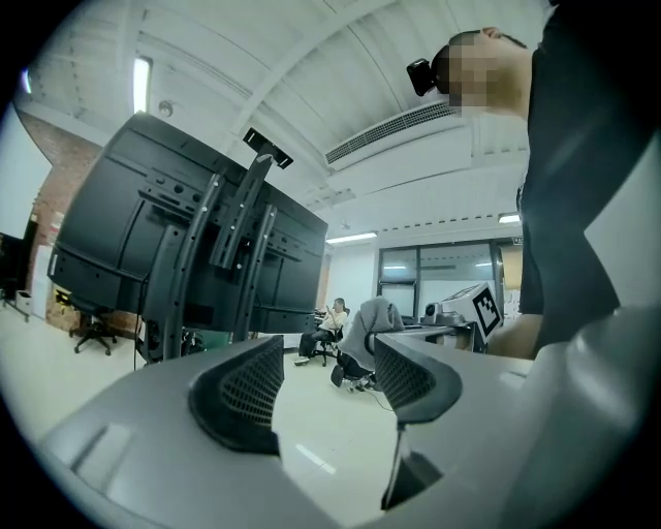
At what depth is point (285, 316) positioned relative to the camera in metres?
0.70

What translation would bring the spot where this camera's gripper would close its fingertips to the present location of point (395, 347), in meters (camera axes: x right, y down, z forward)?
(0.027, -0.008, -0.038)

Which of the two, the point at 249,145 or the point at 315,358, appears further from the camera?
the point at 315,358

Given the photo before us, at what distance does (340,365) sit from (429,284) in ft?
8.47

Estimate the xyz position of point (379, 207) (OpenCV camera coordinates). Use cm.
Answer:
(94.6, -101.7, 276.3)

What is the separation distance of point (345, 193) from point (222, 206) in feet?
7.76

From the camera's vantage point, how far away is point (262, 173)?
573mm

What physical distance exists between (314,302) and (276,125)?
6.293ft

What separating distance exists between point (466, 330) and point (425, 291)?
3.64m

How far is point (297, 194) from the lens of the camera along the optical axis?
2.62 metres

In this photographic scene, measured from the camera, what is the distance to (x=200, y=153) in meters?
0.46

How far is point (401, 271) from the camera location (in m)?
3.60

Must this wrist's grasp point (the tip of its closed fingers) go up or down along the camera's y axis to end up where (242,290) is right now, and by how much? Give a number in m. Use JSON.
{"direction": "down", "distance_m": 0.045}

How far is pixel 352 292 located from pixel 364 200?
7.592ft

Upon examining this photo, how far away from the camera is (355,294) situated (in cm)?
390.1

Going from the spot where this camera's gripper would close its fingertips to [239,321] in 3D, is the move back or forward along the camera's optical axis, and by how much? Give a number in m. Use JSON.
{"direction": "forward", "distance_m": 0.339}

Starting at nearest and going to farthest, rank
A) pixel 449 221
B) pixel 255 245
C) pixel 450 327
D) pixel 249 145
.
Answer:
pixel 450 327, pixel 255 245, pixel 249 145, pixel 449 221

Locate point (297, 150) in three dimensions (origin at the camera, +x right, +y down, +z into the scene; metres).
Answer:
(-0.396, -1.426, 1.742)

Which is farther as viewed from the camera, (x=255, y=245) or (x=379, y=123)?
(x=379, y=123)

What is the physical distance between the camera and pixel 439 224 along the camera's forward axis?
2.89m

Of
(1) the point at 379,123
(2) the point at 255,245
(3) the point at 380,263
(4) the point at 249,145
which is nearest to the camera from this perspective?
(2) the point at 255,245

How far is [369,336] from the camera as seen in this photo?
0.494 feet

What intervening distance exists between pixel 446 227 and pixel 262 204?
350.1 cm

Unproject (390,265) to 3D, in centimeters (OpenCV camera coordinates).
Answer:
(156.7, 9.0, 380.1)

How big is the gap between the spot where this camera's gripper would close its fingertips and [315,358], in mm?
3208

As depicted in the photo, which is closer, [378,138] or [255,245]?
[255,245]

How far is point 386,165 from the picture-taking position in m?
1.48
